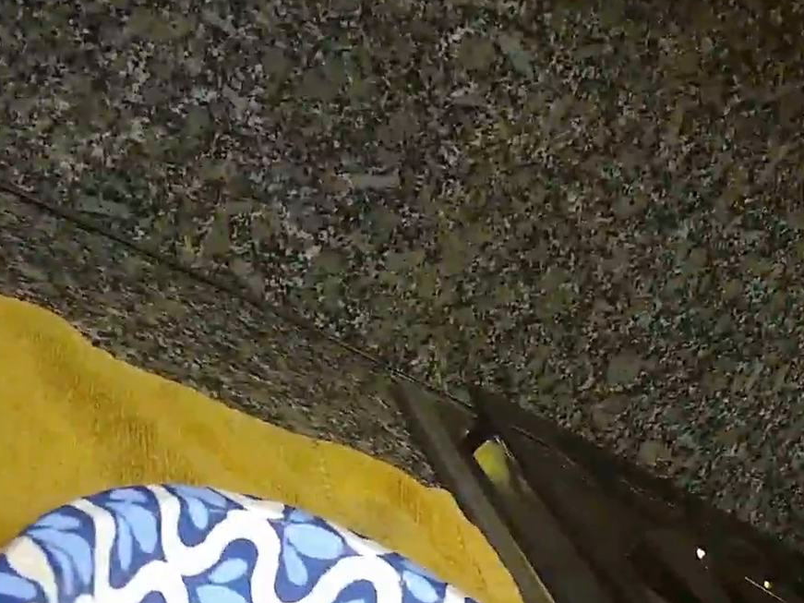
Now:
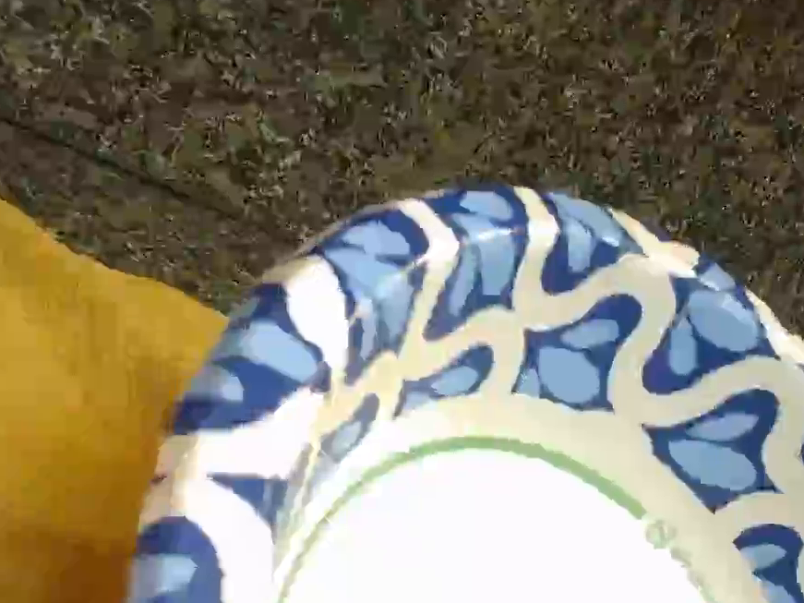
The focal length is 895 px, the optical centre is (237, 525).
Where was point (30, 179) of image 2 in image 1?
[73, 275]
